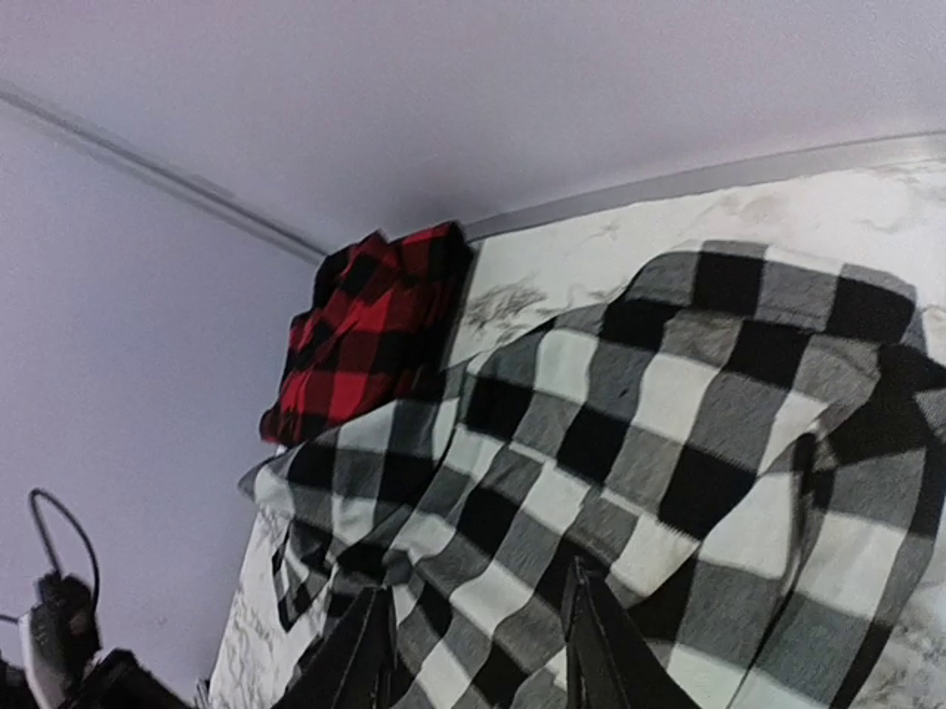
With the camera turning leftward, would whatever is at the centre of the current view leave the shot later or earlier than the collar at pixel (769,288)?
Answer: later
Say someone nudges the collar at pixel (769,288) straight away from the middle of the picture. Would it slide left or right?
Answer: right
